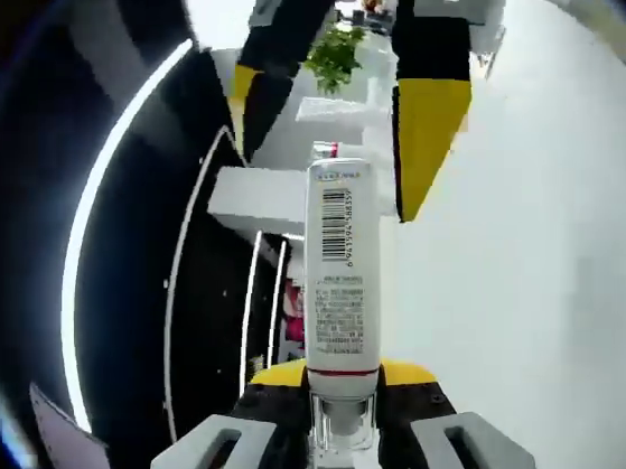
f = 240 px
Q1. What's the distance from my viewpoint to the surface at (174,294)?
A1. ~96.5 inches

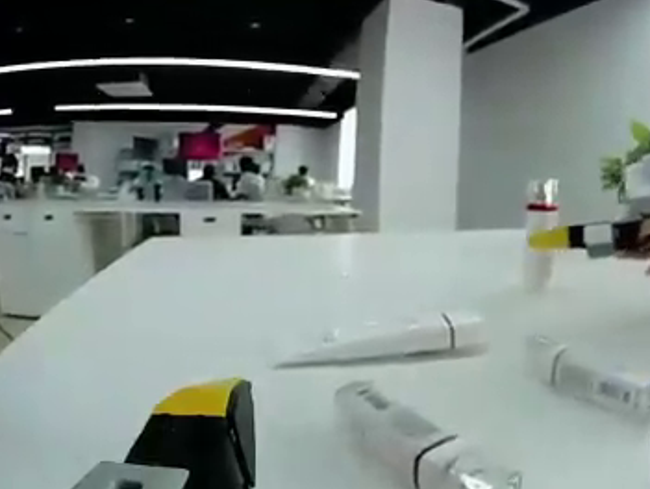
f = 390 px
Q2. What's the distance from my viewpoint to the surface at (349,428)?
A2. ~9.0 inches

